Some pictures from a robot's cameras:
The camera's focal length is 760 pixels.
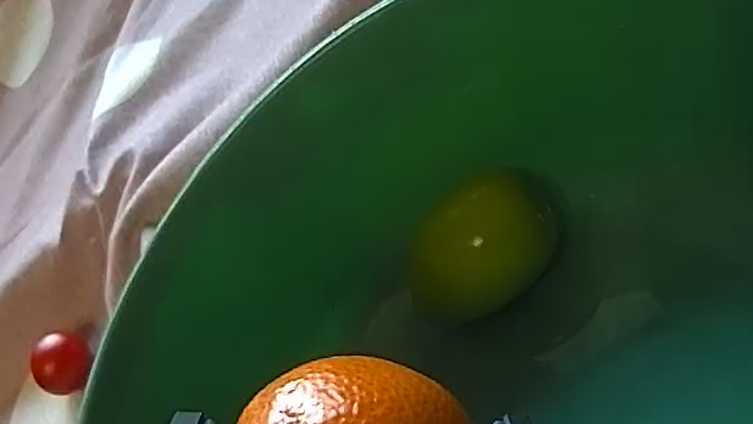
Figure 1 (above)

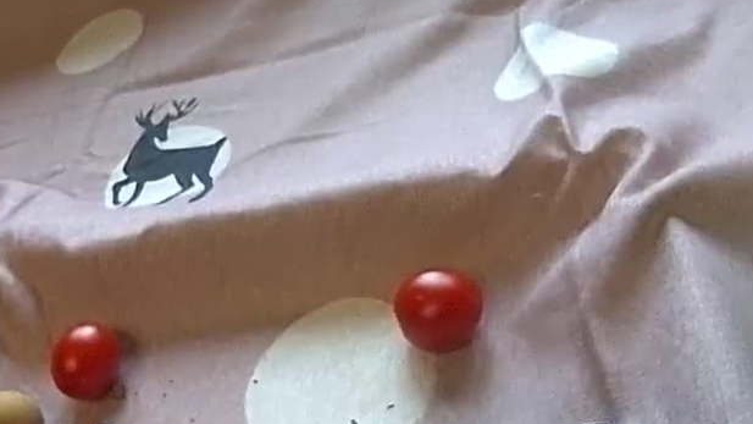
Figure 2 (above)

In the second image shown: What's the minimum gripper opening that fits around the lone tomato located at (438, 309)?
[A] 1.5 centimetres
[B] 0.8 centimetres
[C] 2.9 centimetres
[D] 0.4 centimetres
[C]
